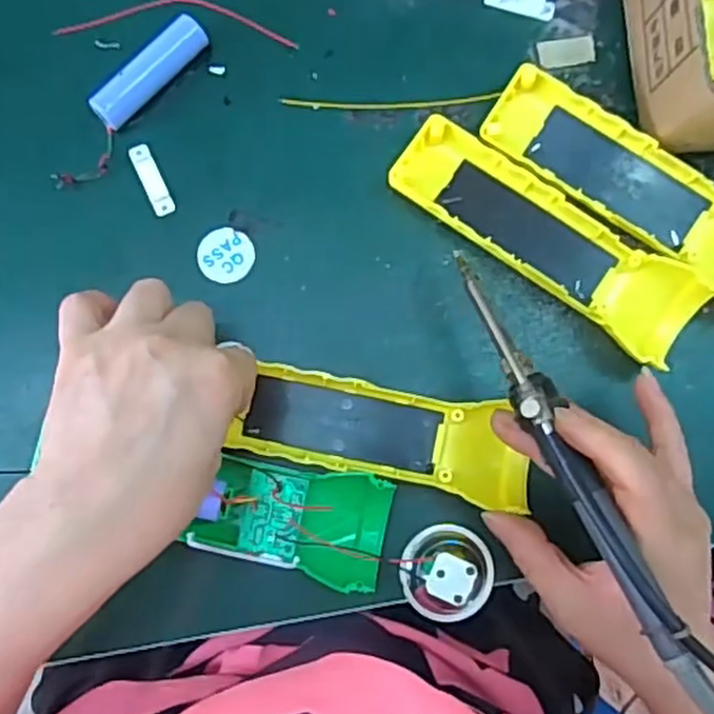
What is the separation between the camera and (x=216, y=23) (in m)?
0.394

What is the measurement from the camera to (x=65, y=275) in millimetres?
380

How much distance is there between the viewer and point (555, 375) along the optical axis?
0.385 m

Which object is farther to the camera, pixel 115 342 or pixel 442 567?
pixel 442 567

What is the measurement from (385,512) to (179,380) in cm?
13.6

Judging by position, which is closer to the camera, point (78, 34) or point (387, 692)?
point (387, 692)

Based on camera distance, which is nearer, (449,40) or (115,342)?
(115,342)

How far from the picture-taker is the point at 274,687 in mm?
282

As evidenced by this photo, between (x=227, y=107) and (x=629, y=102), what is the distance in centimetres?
20.9

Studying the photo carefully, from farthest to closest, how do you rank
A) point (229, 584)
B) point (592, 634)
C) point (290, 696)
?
point (229, 584) > point (592, 634) > point (290, 696)

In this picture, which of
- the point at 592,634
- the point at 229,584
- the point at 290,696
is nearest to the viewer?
the point at 290,696

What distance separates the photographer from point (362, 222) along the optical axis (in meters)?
0.386

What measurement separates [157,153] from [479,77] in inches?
6.77

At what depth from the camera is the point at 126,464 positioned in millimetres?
262

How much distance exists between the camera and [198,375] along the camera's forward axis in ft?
0.910

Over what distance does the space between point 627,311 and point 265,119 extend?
206mm

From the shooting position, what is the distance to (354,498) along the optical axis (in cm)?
36.3

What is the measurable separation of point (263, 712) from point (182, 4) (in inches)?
13.25

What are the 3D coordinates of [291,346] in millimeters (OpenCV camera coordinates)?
(-33, -5, 380)

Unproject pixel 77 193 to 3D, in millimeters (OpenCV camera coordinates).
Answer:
(-140, -82, 381)

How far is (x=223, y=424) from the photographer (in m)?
0.282

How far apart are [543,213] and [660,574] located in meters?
0.182

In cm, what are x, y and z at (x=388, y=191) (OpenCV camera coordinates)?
(1.6, -8.4, 38.7)
